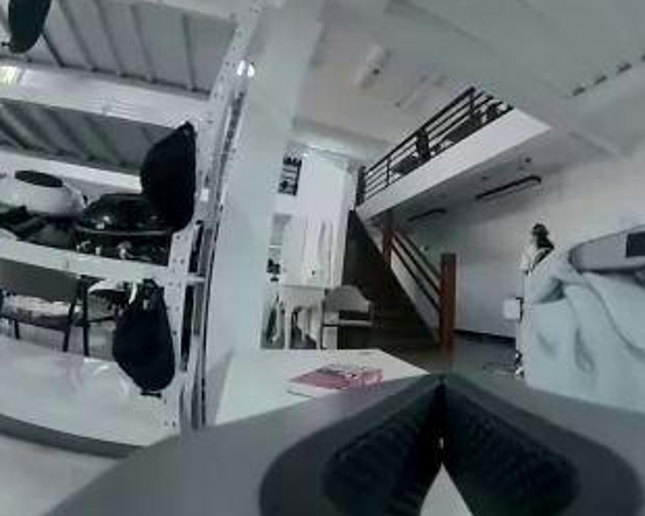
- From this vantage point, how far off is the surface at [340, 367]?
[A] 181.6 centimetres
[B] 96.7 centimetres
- B
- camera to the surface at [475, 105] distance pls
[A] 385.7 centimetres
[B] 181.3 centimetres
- A
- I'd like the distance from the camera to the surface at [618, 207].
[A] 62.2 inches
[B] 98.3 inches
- B
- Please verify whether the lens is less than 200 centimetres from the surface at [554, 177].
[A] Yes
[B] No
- B
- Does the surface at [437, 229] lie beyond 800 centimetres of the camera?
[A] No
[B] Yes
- A
